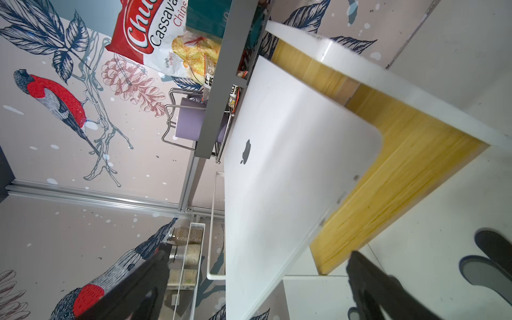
- What's the approach distance from the fingertips to the logo at <248, 144>? Round it. Use a full sentence.
- Along the gripper's pointing direction, the logo at <248, 144> lies ahead of the fingertips by 7 inches.
- gripper has to go left to reach the logo at <248, 144>? Yes or no?
- yes
